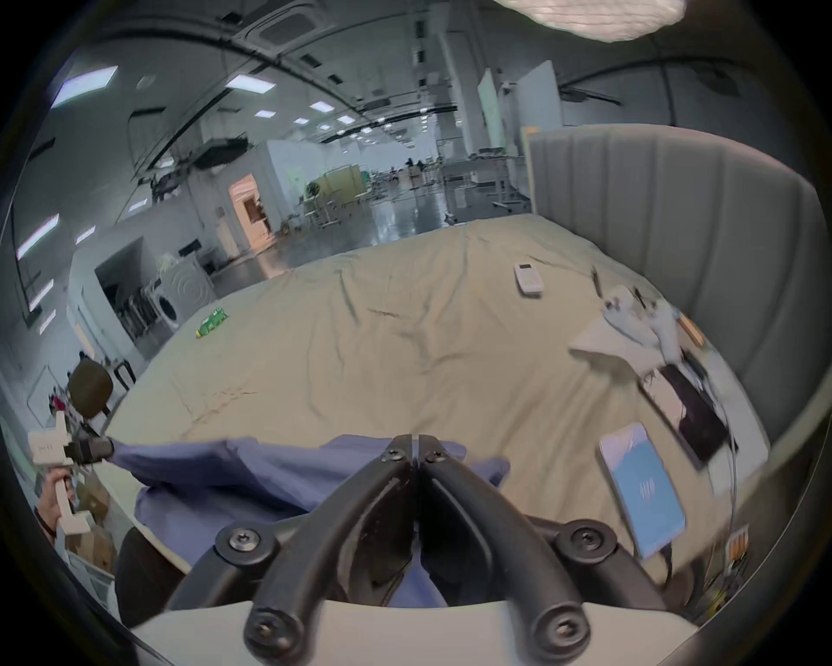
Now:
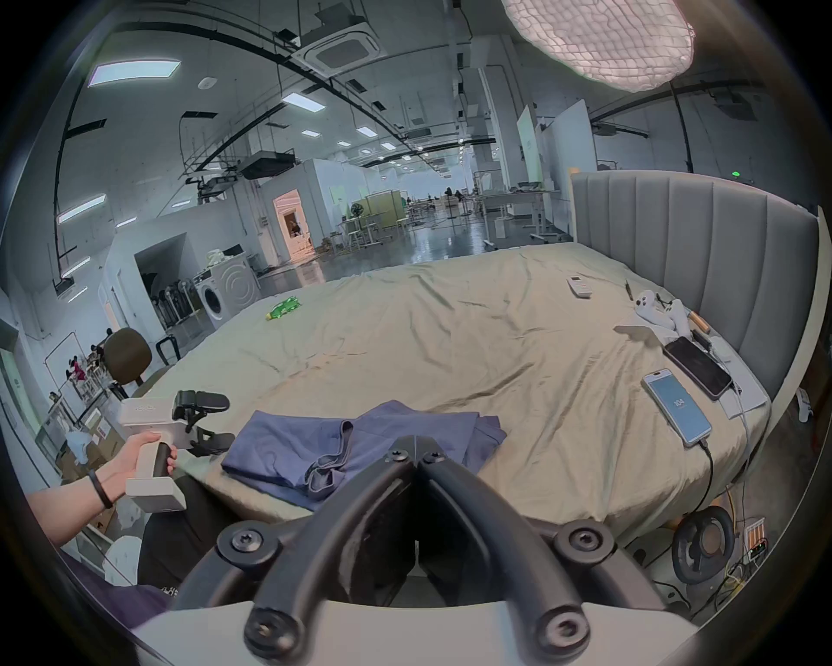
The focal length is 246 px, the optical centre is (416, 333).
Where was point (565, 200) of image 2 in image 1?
[526, 165]
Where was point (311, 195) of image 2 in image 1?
[266, 178]
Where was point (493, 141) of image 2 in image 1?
[455, 108]
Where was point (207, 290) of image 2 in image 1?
[161, 299]
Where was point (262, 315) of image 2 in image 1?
[193, 332]
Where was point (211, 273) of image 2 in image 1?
[161, 280]
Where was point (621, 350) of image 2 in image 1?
[574, 394]
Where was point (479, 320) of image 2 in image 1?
[384, 341]
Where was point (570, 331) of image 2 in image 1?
[502, 359]
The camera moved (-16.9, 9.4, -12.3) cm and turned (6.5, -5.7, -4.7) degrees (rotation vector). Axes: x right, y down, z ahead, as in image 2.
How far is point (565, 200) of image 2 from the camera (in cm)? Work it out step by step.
Same point in image 1: (526, 165)
Lens distortion: too large to triangulate
Depth by eye ≈ 283.1 cm
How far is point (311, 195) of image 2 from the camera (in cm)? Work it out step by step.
Same point in image 1: (266, 178)
Lens distortion: too large to triangulate
Depth by eye ≈ 607.6 cm
